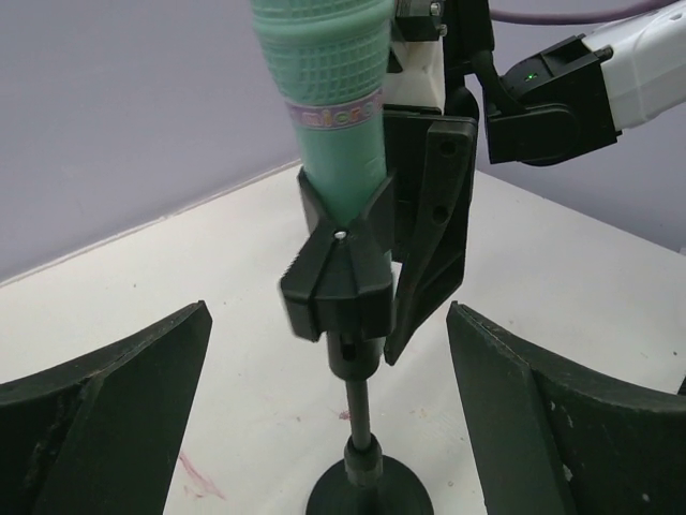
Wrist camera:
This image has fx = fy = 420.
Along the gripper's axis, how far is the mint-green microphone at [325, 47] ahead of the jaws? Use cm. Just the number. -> 5.1
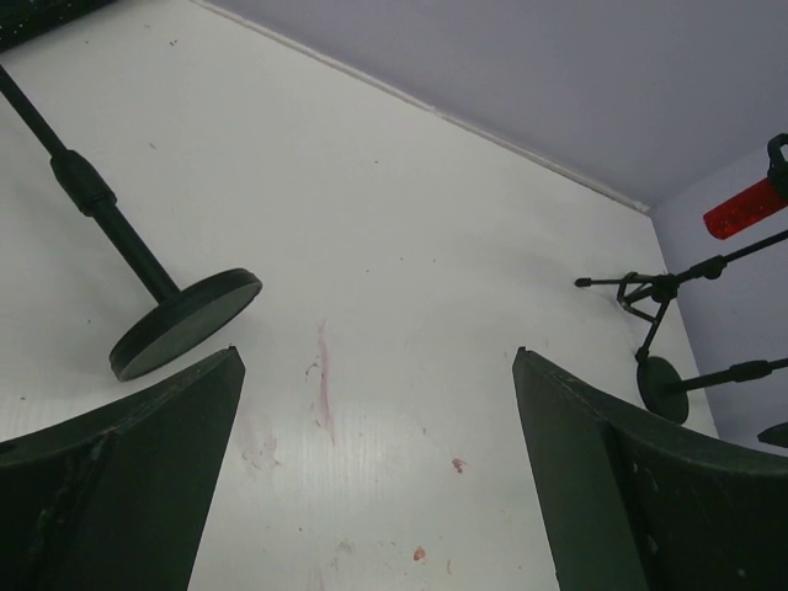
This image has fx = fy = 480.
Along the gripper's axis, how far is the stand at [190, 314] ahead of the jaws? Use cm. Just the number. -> 9.3
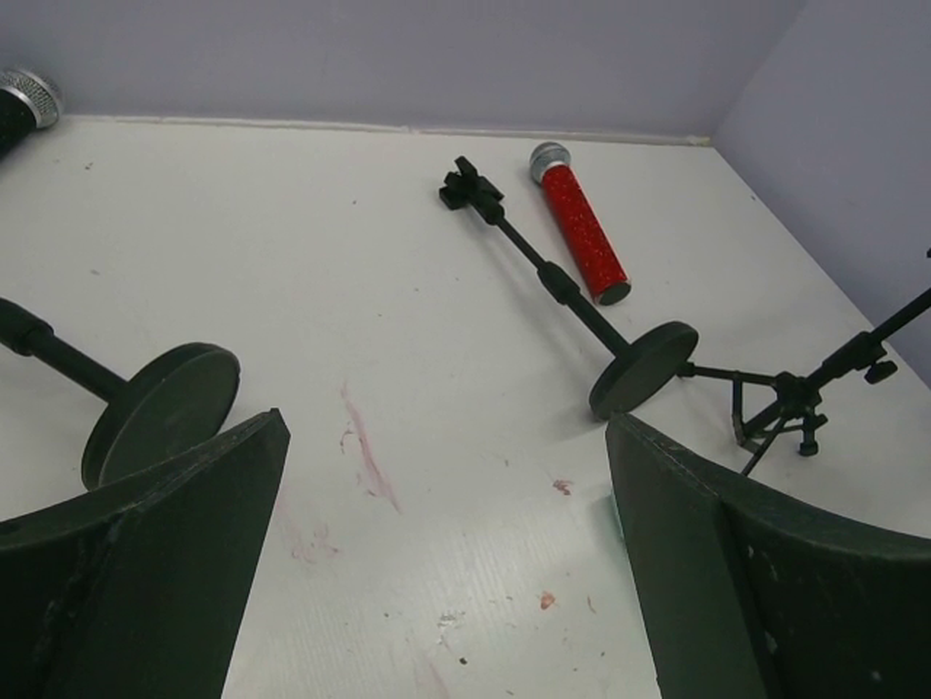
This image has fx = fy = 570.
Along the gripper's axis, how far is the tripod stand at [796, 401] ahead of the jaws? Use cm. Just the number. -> 19.5
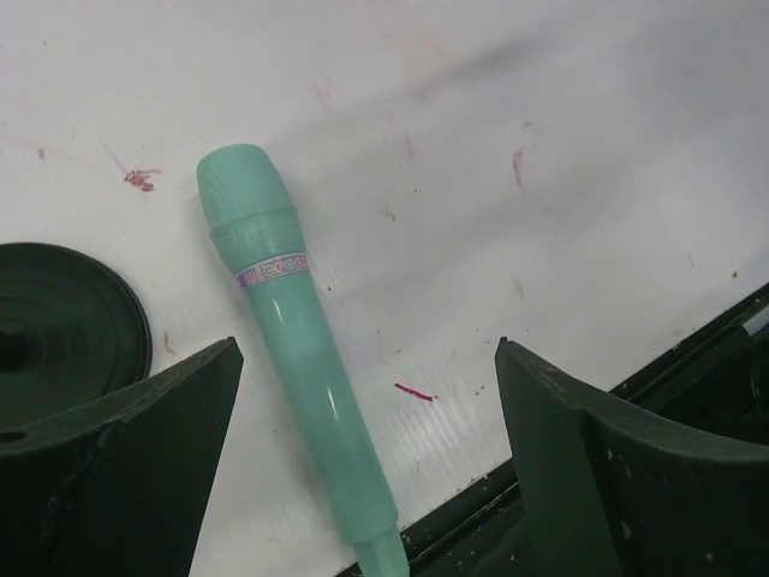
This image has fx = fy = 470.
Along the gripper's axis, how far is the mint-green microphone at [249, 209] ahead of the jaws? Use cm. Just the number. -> 9.1
